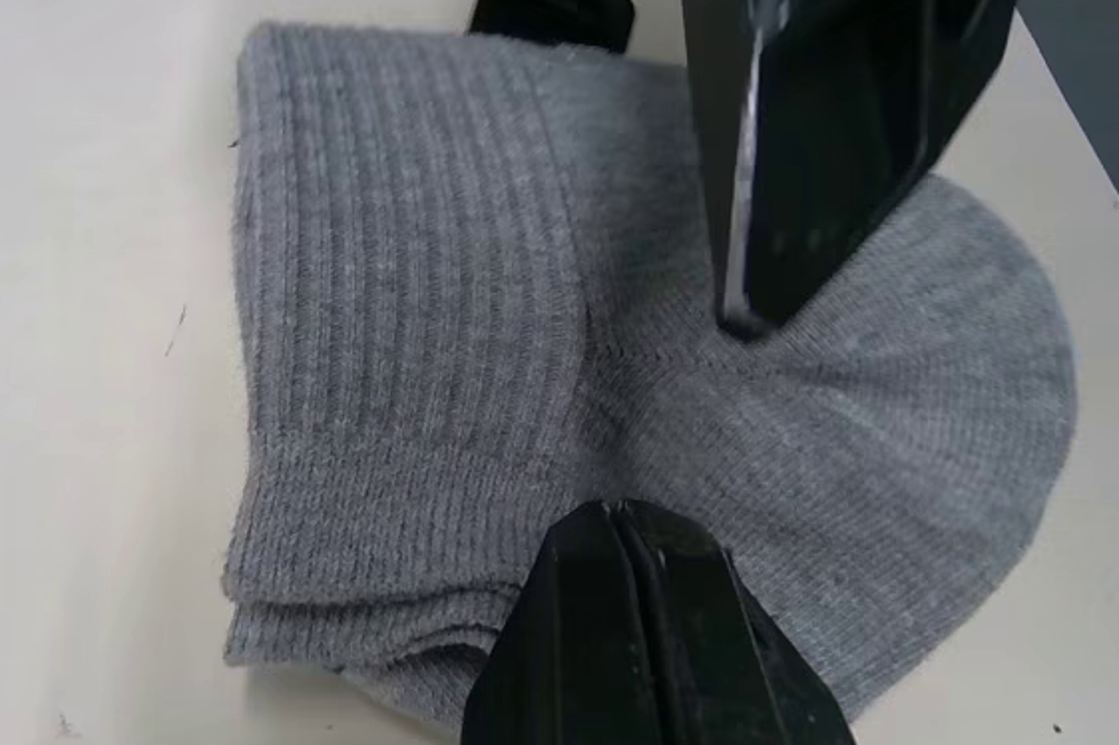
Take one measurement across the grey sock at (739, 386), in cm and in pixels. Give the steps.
Physical size ≈ 10.9 cm
Opposite edges: (247, 373), (1073, 396)
Size in pixels = √((1073 − 247)² + (396 − 373)²) = 826 px
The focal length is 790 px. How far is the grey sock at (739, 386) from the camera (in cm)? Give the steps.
Distance = focal length × physical size ÷ size in pixels = 790 × 10.9 ÷ 826 = 10.4 cm
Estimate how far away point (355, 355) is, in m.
0.10
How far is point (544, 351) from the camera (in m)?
0.10
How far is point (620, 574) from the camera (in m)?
0.07
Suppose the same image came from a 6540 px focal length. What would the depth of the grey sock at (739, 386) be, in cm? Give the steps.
Distance = focal length × physical size ÷ size in pixels = 6540 × 10.9 ÷ 826 = 86.3 cm
